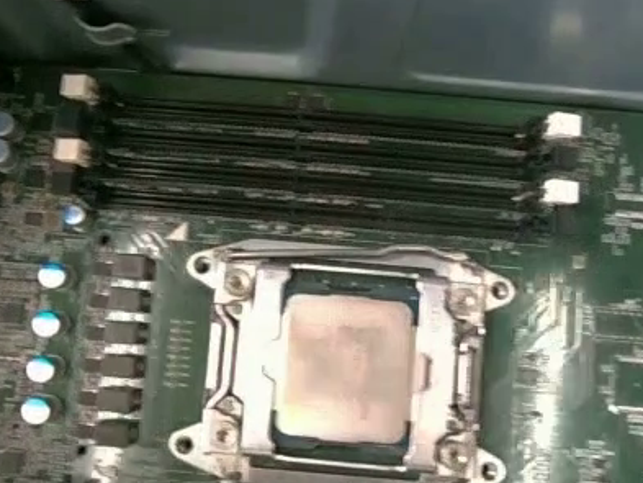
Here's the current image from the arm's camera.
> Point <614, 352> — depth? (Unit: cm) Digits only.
20.5
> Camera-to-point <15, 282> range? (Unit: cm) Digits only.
20.1
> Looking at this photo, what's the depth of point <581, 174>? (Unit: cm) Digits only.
21.4
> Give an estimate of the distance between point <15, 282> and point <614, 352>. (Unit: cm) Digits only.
19.0
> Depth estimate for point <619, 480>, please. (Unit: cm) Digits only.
19.9
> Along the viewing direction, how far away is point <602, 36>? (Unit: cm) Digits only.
17.8
